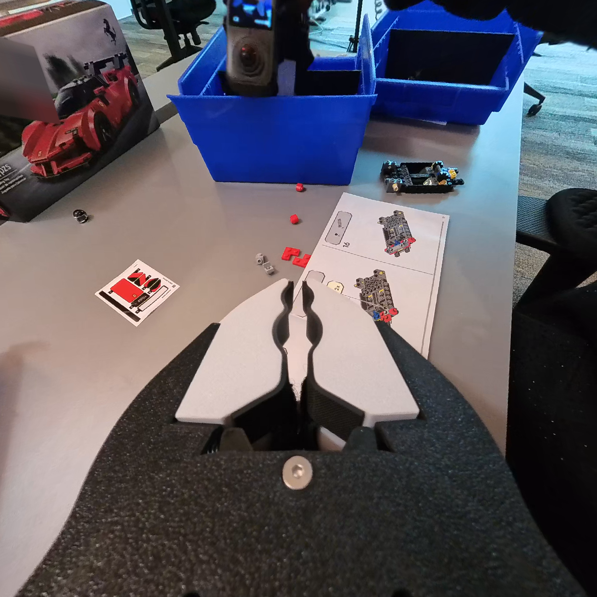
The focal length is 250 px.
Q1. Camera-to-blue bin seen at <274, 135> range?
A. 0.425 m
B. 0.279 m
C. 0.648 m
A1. B

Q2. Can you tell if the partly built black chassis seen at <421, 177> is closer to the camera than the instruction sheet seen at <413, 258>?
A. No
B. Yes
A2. A

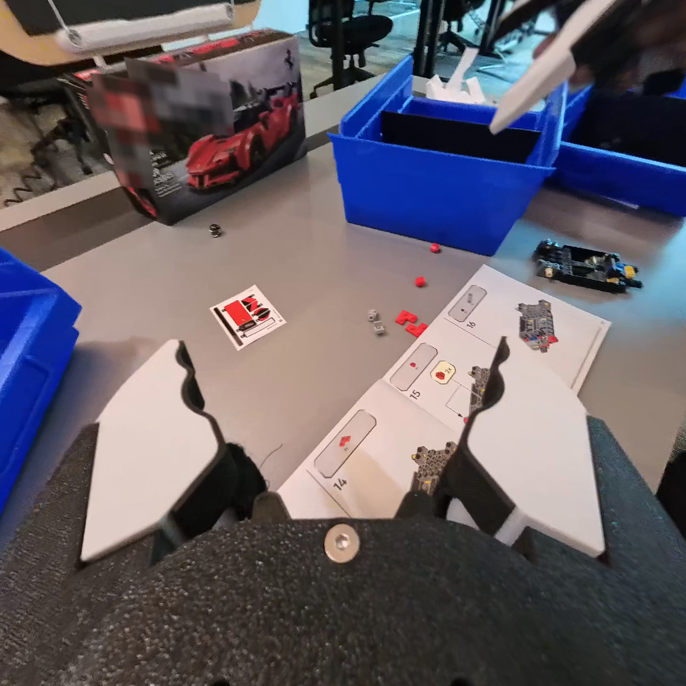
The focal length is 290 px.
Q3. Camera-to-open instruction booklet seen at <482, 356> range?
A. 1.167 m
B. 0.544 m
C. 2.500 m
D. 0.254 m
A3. D

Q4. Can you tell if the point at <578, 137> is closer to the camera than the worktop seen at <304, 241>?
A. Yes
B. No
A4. B

